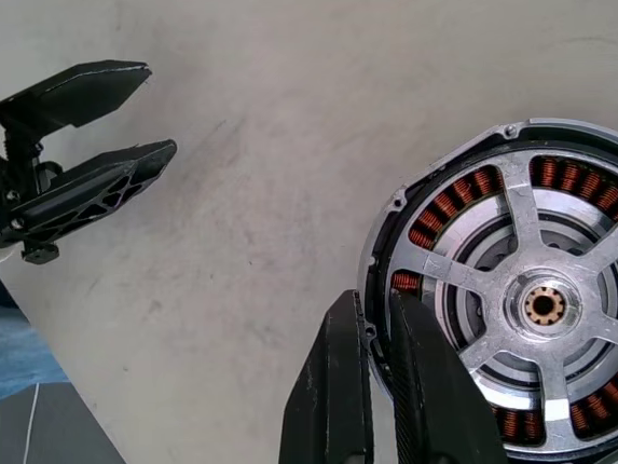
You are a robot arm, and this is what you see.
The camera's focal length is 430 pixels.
Checking: how far is the motor housing at (537, 305) from my camera right now? Report lengths in m. No need to be exact. Format: JSON
Answer: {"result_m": 0.10}
please estimate depth for the spoked rotor at (484, 278)
Report lengths in m. No need to be exact. Format: JSON
Answer: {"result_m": 0.10}
What's the distance from my viewpoint to point (530, 353)? Report lengths in m. No need to be exact. Format: JSON
Answer: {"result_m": 0.10}
From this vantage point, how far off is point (194, 65)? Report lengths in m. No need to be exact. Format: JSON
Answer: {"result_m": 0.25}
Can you estimate how far the motor housing at (537, 305) is from point (443, 267)? Report lengths in m. No need to be exact. Format: JSON
Answer: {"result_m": 0.02}
What distance separates point (306, 409) from the camera? Report lengths in m. No need to be exact. Format: JSON
Answer: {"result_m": 0.06}
Assess if point (358, 91) is at a larger distance from the camera than point (443, 267). Format: JSON
Answer: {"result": true}
Find the distance between point (287, 93) and the camera. Report lengths in m. No need to be exact. Format: JSON
Answer: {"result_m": 0.22}
